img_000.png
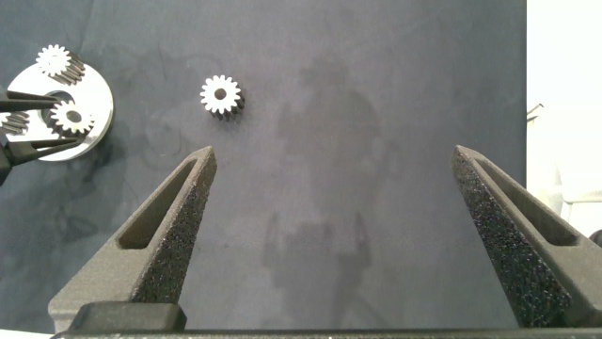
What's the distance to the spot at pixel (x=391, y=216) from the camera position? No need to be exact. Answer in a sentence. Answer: Judging by eye, the spot at pixel (x=391, y=216) is 39 cm from the camera.
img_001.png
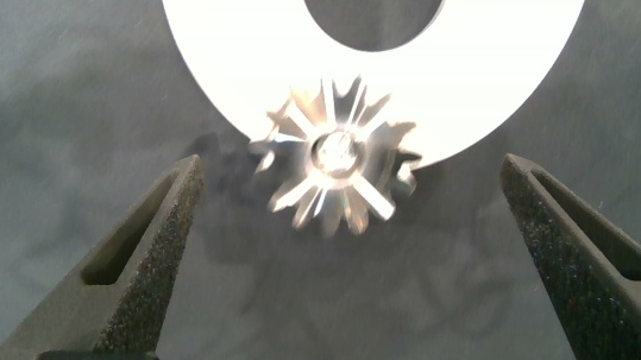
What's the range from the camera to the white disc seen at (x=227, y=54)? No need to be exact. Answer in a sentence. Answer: Along the camera's viewing axis, the white disc seen at (x=227, y=54) is 13 cm out.
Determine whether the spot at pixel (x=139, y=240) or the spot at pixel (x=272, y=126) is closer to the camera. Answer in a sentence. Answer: For the spot at pixel (x=139, y=240) versus the spot at pixel (x=272, y=126), closer to the camera is the spot at pixel (x=139, y=240).
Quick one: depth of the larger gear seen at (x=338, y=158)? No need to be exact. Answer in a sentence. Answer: Measured from the camera, the larger gear seen at (x=338, y=158) is 11 cm away.
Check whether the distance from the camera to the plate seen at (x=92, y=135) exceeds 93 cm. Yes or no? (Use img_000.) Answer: no
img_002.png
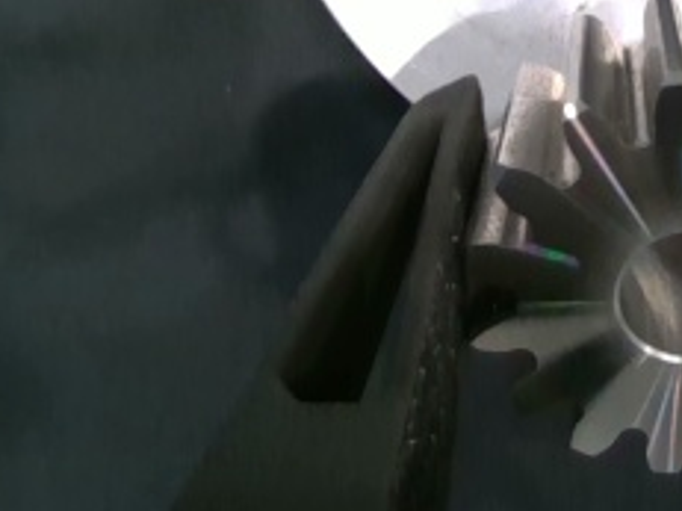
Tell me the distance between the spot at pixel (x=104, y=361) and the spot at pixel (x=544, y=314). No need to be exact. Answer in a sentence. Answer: The Euclidean distance from the spot at pixel (x=104, y=361) to the spot at pixel (x=544, y=314) measures 12 cm.
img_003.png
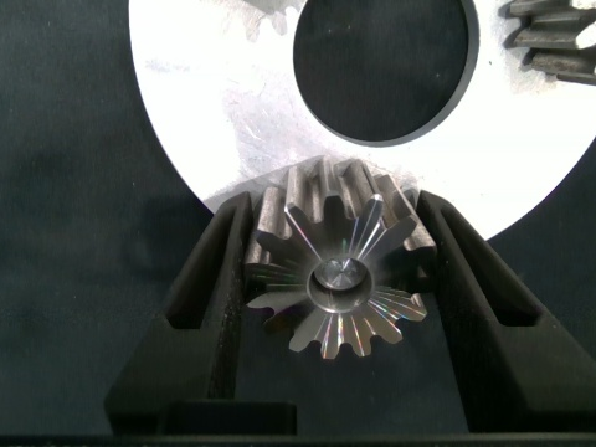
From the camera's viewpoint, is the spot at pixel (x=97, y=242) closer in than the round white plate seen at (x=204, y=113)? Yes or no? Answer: no
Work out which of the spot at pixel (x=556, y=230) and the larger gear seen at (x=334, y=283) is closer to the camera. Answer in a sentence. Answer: Of the spot at pixel (x=556, y=230) and the larger gear seen at (x=334, y=283), the shallower in depth is the larger gear seen at (x=334, y=283).
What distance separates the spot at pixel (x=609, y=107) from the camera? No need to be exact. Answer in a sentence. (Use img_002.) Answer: The distance between the lens and the spot at pixel (x=609, y=107) is 9 cm.
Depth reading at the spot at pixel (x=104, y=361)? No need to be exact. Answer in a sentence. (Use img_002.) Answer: Relative to the camera, the spot at pixel (x=104, y=361) sits at a depth of 20 cm.
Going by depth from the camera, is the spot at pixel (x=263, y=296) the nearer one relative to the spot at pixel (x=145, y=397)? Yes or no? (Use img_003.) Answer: no
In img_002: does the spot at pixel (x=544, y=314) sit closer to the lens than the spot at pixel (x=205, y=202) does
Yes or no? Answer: yes
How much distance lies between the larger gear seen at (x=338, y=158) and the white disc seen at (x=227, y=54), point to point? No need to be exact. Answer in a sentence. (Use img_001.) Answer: The distance of the larger gear seen at (x=338, y=158) from the white disc seen at (x=227, y=54) is about 6 cm.
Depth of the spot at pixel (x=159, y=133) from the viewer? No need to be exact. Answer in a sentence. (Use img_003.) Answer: The camera sees the spot at pixel (x=159, y=133) at a depth of 12 cm.
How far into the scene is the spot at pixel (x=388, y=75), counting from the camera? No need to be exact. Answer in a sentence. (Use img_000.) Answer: The range from the camera to the spot at pixel (x=388, y=75) is 41 cm.
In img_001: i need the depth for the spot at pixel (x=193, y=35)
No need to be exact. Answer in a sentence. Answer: The distance between the lens and the spot at pixel (x=193, y=35) is 13 cm.
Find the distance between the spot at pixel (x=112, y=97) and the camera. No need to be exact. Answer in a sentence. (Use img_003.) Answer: The camera's distance to the spot at pixel (x=112, y=97) comes out to 12 cm.
